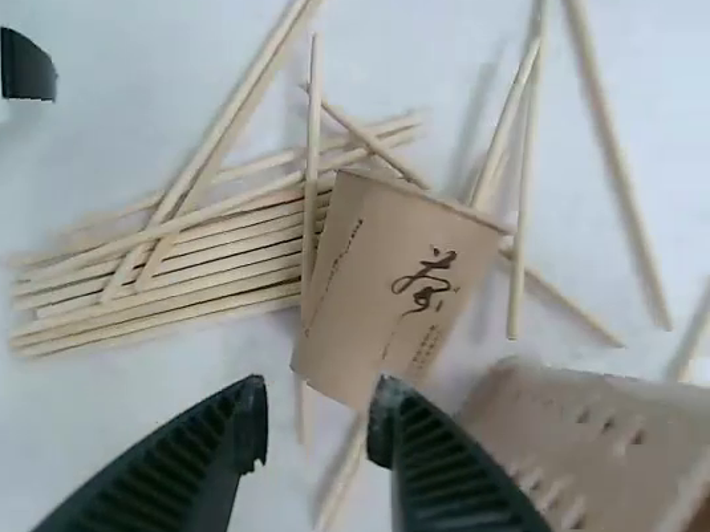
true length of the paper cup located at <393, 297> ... 8.1 centimeters
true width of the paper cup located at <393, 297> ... 5.5 centimeters
